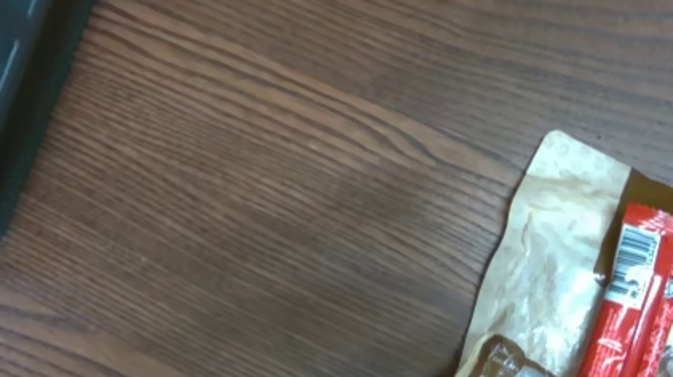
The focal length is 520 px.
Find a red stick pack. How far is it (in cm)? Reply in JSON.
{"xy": [662, 240], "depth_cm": 21.4}
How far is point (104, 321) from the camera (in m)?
0.268
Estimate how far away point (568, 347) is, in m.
0.227
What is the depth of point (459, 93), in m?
0.257
